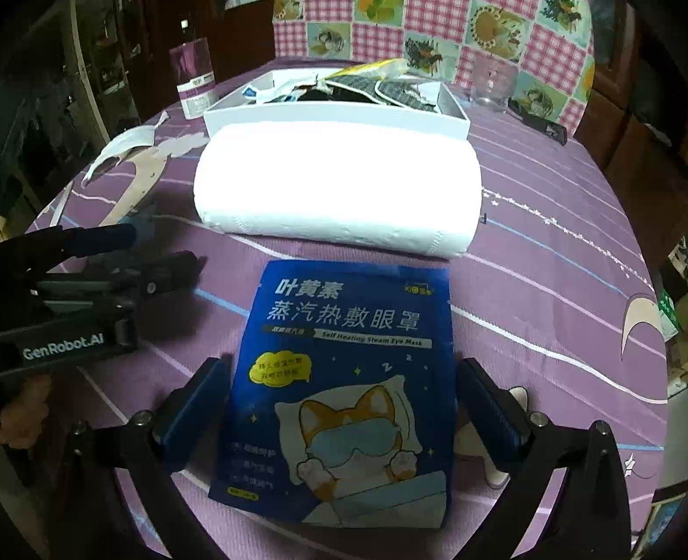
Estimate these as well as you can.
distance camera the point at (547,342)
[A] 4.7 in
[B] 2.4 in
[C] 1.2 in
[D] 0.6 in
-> [A]
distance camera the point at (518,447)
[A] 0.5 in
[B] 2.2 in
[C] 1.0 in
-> [B]
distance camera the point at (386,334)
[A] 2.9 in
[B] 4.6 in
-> [B]
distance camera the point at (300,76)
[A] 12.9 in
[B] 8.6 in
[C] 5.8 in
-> [A]
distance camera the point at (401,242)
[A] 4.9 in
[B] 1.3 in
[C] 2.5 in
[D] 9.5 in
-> [A]
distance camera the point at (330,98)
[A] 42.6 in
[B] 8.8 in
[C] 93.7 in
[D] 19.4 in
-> [B]
